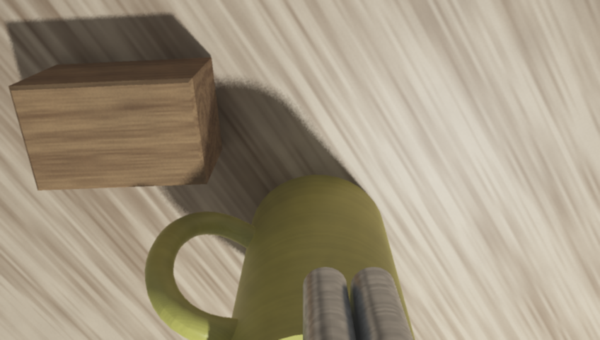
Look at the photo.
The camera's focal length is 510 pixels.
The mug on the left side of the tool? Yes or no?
Yes.
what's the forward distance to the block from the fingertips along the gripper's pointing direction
10.0 cm.
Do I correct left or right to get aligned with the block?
Left.
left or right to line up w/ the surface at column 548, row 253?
Right.
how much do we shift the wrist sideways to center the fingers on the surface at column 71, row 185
9.9 cm to the left.
